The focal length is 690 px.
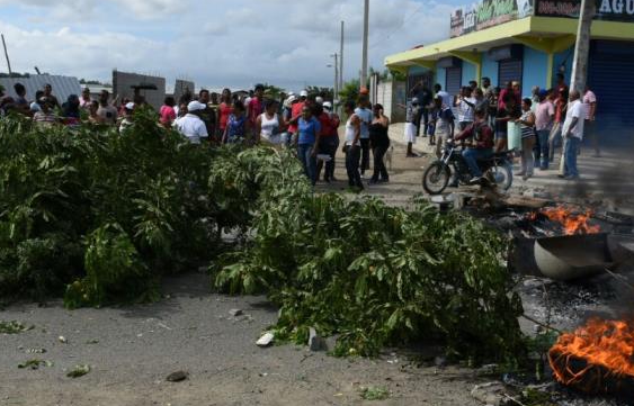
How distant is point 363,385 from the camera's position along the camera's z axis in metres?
4.82

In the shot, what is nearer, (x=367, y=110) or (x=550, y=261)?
(x=550, y=261)

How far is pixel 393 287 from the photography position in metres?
5.16

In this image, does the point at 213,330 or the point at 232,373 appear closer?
the point at 232,373

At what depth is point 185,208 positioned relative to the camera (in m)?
7.53

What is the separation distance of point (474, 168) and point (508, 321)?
7.78m

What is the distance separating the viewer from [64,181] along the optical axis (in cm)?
688

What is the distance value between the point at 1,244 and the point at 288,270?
272 cm

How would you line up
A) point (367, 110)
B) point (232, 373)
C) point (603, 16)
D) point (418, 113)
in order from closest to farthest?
point (232, 373), point (367, 110), point (603, 16), point (418, 113)

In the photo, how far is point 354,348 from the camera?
210 inches

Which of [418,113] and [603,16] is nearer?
[603,16]

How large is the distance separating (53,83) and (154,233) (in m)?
24.9

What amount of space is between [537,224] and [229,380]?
4.77 metres

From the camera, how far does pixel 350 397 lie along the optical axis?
183 inches

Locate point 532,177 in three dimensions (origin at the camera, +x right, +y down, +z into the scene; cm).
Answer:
(435, -52, 1375)

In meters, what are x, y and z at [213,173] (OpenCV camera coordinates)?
(-1.12, -0.32, 7.56)

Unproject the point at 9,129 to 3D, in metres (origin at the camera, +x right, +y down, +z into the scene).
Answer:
(-3.02, -0.72, 6.96)

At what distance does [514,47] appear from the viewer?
66.6ft

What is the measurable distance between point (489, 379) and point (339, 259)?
4.98ft

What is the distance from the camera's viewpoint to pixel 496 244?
5264mm

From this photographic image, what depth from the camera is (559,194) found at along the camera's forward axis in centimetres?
1012

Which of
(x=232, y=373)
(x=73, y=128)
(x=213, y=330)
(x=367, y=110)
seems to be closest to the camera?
(x=232, y=373)

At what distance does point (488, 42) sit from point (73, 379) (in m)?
18.1
